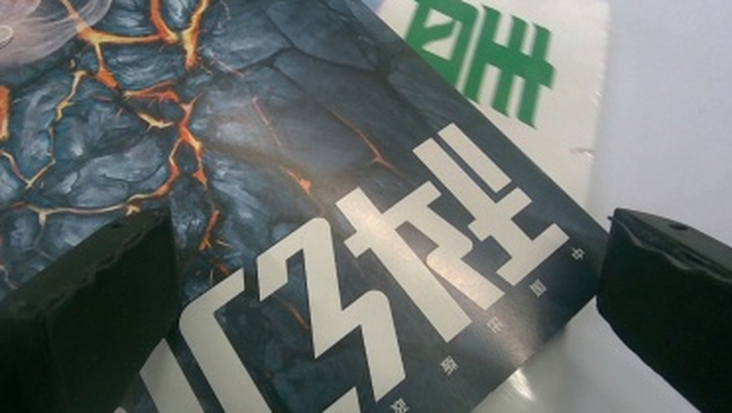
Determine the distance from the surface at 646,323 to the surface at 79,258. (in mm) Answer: 93
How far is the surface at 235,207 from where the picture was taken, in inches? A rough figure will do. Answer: 4
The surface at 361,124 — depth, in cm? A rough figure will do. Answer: 10
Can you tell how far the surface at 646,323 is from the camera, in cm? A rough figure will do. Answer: 8
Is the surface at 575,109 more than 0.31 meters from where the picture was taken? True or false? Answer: False
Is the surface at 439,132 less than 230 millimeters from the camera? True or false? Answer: True
